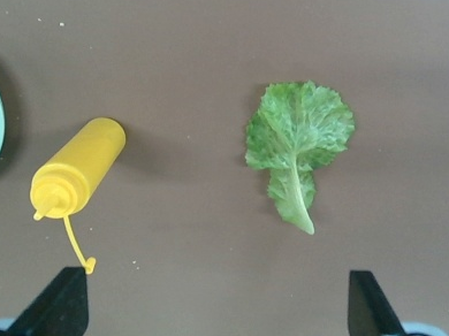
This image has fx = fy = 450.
Query: What's the planar correction from the current tool axis to the green lettuce leaf? Answer in a sentence.
Result: You point straight at the green lettuce leaf after moving 6.7 centimeters to the right and 1.3 centimeters up.
Query: Given the gripper's current pointing direction, how far ahead of the fingertips is the yellow squeeze bottle? Answer in a sentence.
Result: For the fingertips to be even with the yellow squeeze bottle, the arm must advance 18.5 centimeters.
Query: What's the sideways correction so the jaws line up with the yellow squeeze bottle? Answer in a sentence.
Result: Compared with the fingertips, the yellow squeeze bottle sits off to the side by 13.5 centimeters to the left.
Query: How much farther forward along the gripper's axis is the green lettuce leaf than the fingertips? Answer in a sentence.
Result: Along the tool axis, the green lettuce leaf sits beyond the tool tip by 32.2 centimeters.
